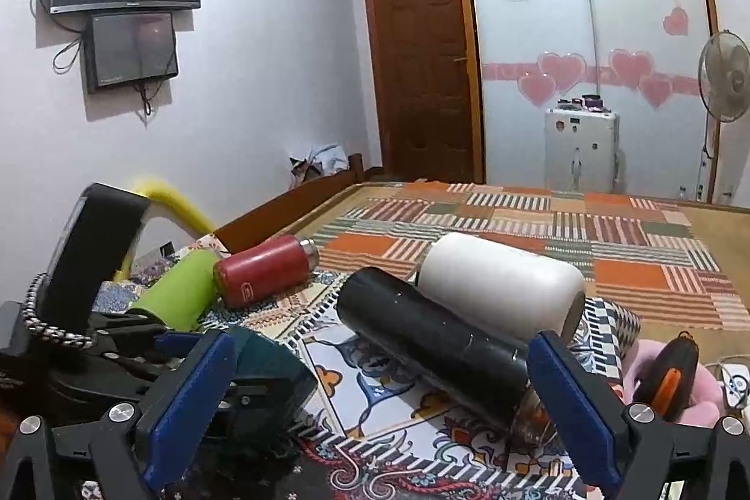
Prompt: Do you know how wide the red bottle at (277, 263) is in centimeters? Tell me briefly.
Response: Close to 6 cm.

